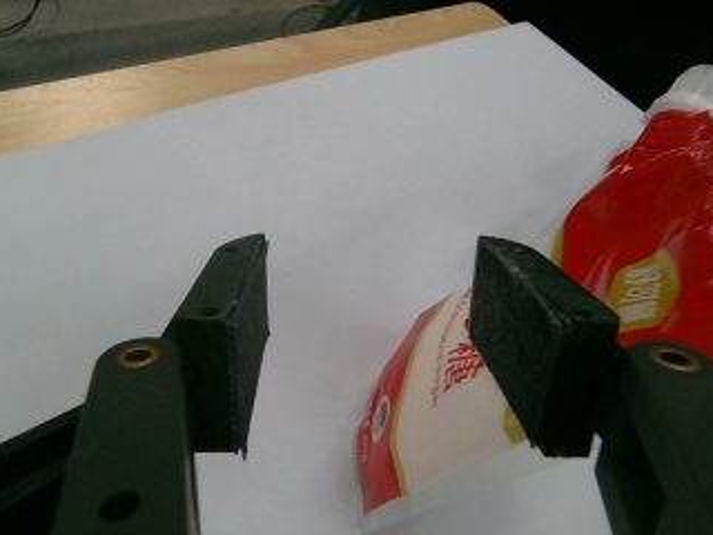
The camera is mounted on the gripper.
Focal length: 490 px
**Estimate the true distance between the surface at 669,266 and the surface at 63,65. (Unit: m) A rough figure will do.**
Around 1.62 m.

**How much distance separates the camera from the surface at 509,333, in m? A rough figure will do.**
Depth: 0.09 m.

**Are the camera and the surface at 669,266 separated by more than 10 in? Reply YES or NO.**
NO

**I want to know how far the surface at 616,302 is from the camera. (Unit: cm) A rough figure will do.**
Depth: 13 cm.

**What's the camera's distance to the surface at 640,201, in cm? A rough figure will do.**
It's roughly 16 cm from the lens.

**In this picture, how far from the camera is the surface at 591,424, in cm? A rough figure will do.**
Roughly 8 cm from the viewpoint.

